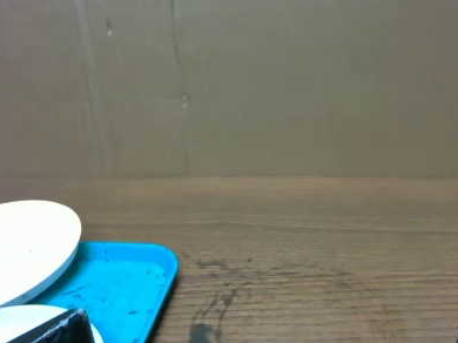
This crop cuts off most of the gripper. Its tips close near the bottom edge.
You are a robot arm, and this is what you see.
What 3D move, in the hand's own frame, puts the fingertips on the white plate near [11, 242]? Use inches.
11.8 in left / 6.4 in down / 11.5 in forward
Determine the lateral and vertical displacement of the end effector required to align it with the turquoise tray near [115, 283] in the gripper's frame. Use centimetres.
16.2 cm left / 17.7 cm down
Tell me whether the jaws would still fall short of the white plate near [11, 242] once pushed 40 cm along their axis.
nope
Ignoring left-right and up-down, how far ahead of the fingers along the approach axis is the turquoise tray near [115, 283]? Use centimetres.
24.0 cm
